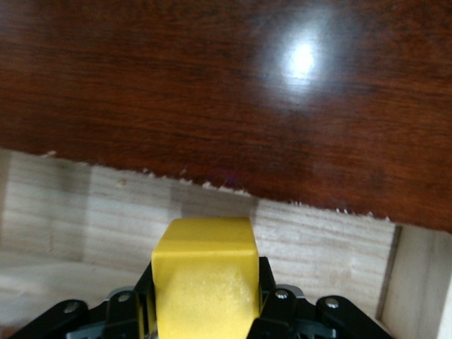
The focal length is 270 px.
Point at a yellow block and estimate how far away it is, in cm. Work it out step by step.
Pixel: (205, 261)
Edges: (153, 278), (258, 278)
Size in the image = 258 - 153 = 105 px
Physical size: about 4.9 cm
Distance from the camera = focal length * physical size / size in the image = 270 * 4.9 / 105 = 12.6 cm
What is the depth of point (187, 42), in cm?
11.7
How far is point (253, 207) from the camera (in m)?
0.20
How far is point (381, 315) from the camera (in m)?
0.20
